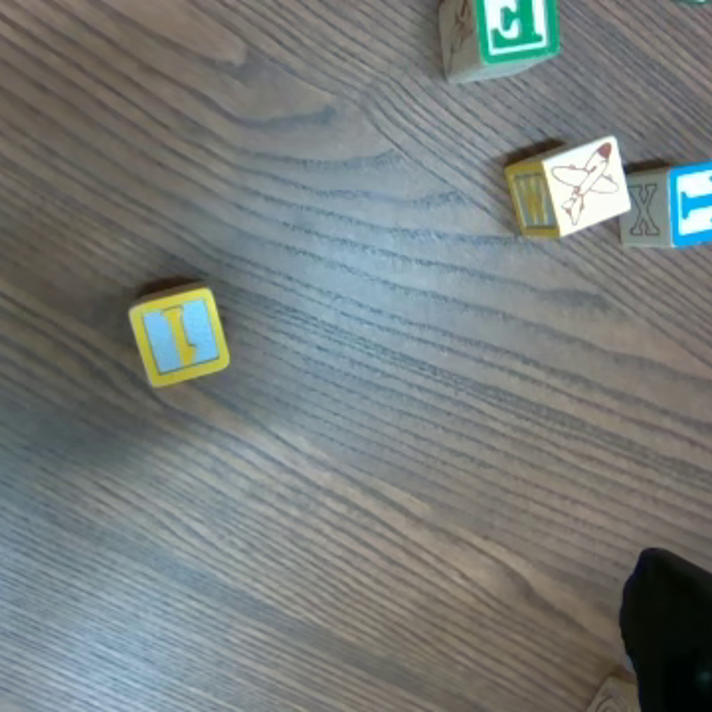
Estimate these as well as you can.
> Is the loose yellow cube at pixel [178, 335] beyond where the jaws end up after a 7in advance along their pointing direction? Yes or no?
no
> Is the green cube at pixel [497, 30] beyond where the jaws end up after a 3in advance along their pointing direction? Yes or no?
yes
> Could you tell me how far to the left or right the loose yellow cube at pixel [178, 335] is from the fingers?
Maybe 0.036m to the left.
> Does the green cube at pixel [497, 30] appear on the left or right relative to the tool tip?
Right.
